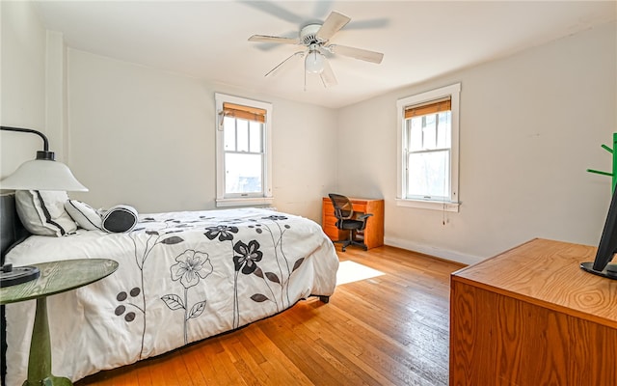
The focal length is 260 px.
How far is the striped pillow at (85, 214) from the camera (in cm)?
178.2
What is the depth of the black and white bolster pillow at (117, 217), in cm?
174.2
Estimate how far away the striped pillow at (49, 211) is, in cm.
157.3
